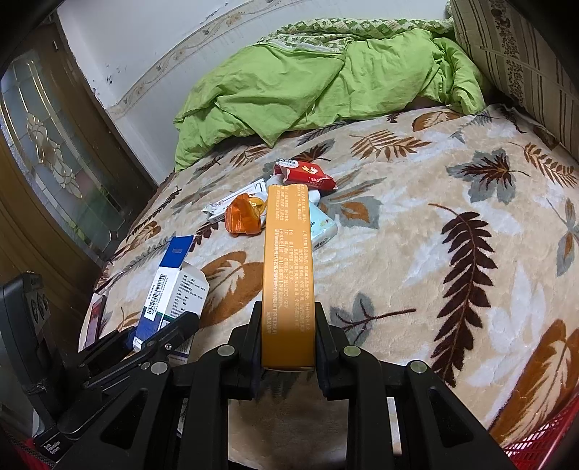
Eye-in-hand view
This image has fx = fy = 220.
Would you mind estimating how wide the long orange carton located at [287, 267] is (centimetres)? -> 2.3 centimetres
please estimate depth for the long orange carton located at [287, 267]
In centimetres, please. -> 10.4 centimetres
